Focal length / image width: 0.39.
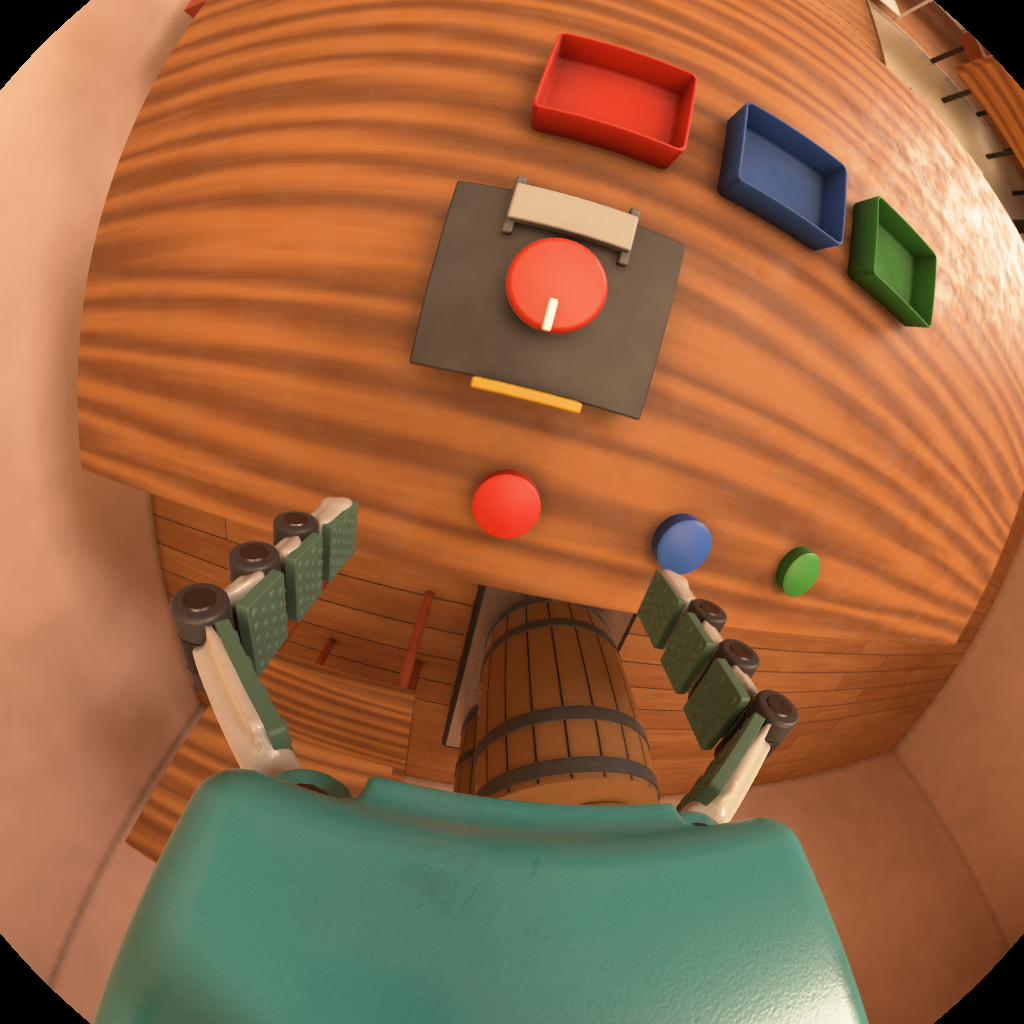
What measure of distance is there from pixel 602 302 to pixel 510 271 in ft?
0.204

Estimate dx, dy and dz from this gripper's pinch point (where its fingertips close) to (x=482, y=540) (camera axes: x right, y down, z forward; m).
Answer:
(-0.026, 0.008, 0.233)

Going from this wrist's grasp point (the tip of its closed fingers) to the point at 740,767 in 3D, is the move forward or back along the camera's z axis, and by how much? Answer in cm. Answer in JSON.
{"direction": "back", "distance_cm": 8.7}

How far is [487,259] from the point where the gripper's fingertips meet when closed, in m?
0.224

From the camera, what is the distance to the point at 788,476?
0.359m

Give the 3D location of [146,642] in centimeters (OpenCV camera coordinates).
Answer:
(-158.2, 56.5, 114.9)

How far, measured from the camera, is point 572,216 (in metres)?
0.222

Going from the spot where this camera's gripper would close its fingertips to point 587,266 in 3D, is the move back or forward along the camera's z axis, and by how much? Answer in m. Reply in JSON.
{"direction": "forward", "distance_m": 0.071}

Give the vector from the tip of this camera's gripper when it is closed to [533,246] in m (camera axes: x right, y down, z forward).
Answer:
(0.016, -0.187, 0.066)

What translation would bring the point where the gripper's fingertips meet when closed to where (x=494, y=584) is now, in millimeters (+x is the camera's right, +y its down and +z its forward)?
(-15, 54, 251)

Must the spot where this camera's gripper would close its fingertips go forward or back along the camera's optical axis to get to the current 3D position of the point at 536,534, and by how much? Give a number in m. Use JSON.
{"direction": "forward", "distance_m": 0.231}

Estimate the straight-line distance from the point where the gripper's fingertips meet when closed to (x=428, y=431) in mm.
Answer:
226

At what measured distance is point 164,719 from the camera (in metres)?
1.230

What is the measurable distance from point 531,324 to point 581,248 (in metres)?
0.062

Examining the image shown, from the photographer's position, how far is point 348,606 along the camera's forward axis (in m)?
1.289

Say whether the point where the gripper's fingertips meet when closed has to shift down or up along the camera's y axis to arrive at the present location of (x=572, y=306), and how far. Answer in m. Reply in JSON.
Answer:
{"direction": "up", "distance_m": 0.150}

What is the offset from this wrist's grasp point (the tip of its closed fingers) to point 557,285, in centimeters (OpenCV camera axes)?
(3.1, -16.3, 7.6)

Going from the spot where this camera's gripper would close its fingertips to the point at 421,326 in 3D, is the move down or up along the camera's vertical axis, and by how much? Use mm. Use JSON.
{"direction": "up", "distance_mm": 154}

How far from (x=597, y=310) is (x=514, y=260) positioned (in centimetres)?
6.2

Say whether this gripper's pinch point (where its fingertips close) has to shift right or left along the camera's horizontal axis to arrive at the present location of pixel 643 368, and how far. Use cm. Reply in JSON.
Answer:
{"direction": "right", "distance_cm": 10.1}
